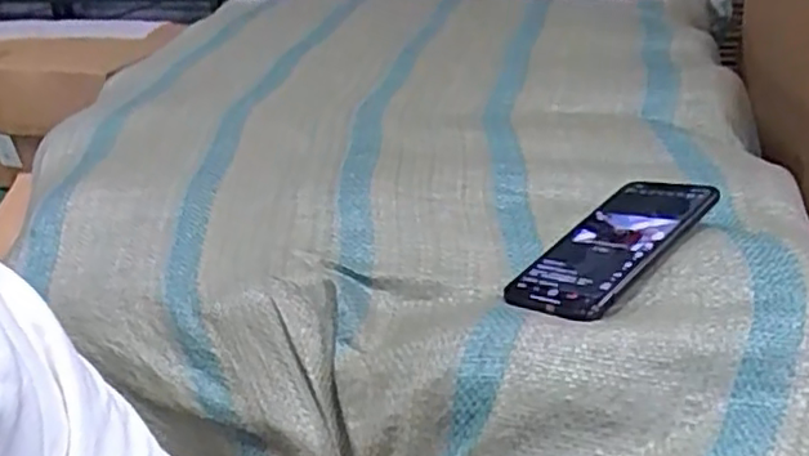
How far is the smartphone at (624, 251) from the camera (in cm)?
52.7
